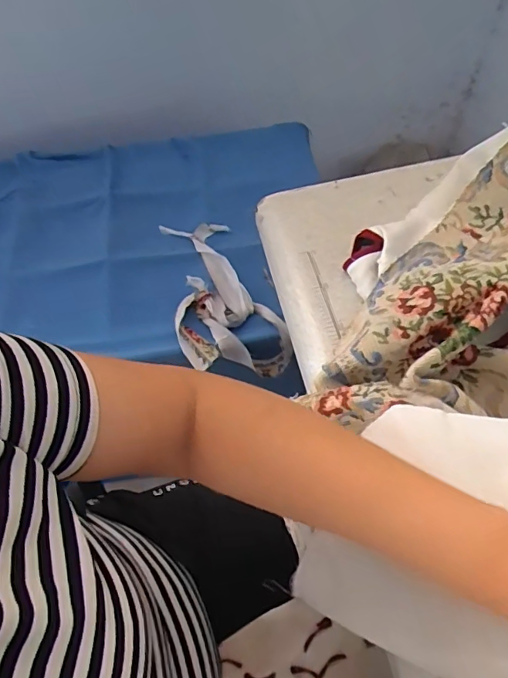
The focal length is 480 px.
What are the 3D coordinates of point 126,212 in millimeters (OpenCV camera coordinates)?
(-224, -222, 847)

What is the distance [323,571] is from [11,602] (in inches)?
9.35

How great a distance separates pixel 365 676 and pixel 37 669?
3.067 ft

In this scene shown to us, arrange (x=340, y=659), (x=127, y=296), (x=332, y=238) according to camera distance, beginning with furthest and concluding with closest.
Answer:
1. (x=340, y=659)
2. (x=127, y=296)
3. (x=332, y=238)

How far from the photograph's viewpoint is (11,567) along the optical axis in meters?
0.209

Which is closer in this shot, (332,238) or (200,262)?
(332,238)

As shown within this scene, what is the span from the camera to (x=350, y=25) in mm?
1000

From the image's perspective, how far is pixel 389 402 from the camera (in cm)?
37.3

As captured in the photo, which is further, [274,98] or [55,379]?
[274,98]

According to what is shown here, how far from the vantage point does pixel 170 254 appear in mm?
812

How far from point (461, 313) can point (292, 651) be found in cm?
85.5

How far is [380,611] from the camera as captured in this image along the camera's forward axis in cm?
33.1

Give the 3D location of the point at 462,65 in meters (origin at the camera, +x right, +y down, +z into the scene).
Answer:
(0.513, -0.672, 1.185)

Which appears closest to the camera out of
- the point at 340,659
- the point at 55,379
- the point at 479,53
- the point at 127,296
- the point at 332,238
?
the point at 55,379

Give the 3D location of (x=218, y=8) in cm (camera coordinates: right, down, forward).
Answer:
(-6.4, -58.4, 85.4)

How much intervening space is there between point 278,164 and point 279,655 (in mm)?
959

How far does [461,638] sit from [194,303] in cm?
55.7

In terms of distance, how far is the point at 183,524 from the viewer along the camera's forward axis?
553mm

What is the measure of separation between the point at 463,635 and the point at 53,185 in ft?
2.974

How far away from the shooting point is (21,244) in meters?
0.828

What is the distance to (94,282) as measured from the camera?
2.504ft

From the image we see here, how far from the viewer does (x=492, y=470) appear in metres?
0.309

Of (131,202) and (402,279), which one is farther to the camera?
(131,202)
